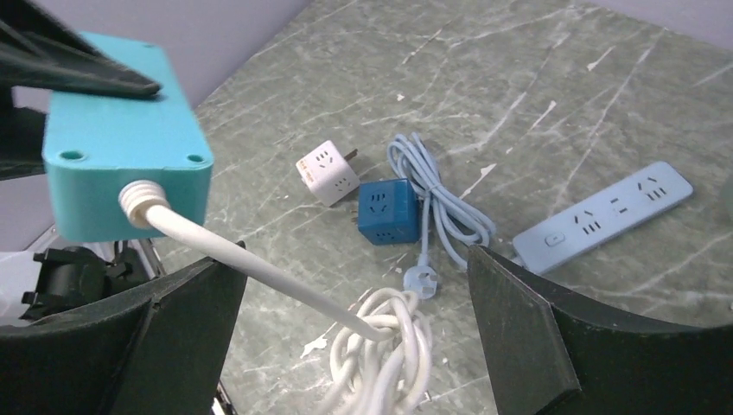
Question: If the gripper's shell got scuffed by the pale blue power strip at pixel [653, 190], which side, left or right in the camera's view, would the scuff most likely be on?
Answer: right

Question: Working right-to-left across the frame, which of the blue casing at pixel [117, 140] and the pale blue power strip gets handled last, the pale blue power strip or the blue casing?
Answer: the blue casing

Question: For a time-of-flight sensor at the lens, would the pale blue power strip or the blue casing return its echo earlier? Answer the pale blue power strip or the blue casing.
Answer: the blue casing

